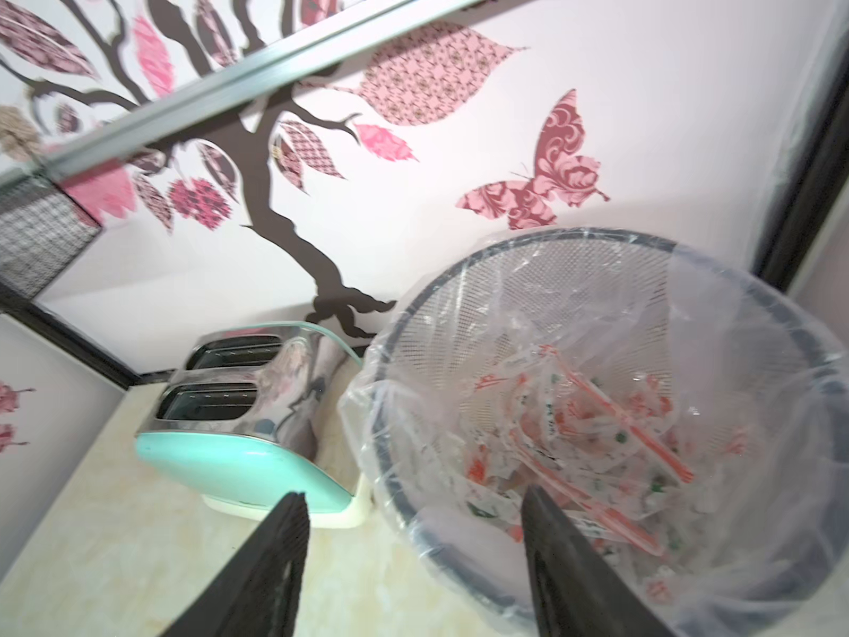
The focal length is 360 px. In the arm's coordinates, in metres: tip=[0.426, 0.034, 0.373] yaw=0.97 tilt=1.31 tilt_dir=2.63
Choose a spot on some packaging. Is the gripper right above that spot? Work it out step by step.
Packaging: at (593, 366)
Where the gripper would land: (476, 589)
Gap right in the picture ~ 0.105 m
Gap up in the picture ~ 0.168 m
Picture right, in the arm's axes = (cos(yaw), sin(yaw)) = (cos(0.97), sin(0.97)) = (0.565, 0.825)
Picture up, in the arm's axes = (-sin(yaw), cos(yaw)) = (-0.825, 0.565)
Move = gap right * picture right + gap up * picture up = 0.105 * (0.565, 0.825) + 0.168 * (-0.825, 0.565) = (-0.079, 0.182) m
Target = tip + move = (0.426, 0.034) + (-0.079, 0.182) = (0.347, 0.216) m
Length of the move = sqrt((-0.079)**2 + 0.182**2) = 0.198 m
Lined up (within 0.02 m)? 0.198 >= 0.02, so no
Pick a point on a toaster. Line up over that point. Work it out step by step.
Toaster: at (243, 432)
Where the gripper would land: (476, 589)
Gap right in the picture ~ -0.228 m
Gap up in the picture ~ 0.144 m
Picture right, in the arm's axes = (cos(yaw), sin(yaw)) = (cos(0.97), sin(0.97)) = (0.565, 0.825)
Picture up, in the arm's axes = (-sin(yaw), cos(yaw)) = (-0.825, 0.565)
Move = gap right * picture right + gap up * picture up = -0.228 * (0.565, 0.825) + 0.144 * (-0.825, 0.565) = (-0.248, -0.107) m
Target = tip + move = (0.426, 0.034) + (-0.248, -0.107) = (0.178, -0.073) m
Length of the move = sqrt((-0.248)**2 + (-0.107)**2) = 0.270 m
Lined up already (within 0.02 m)? 0.270 >= 0.02, so no
